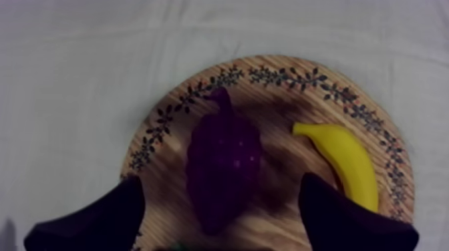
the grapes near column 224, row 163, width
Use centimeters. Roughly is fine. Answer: About 6 centimeters across.
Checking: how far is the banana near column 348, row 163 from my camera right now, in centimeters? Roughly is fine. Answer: Looks like 21 centimeters.
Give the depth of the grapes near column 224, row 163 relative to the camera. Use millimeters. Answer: I'd say 205 millimeters.
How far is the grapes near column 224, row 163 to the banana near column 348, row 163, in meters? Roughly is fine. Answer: About 0.11 meters, straight-line.
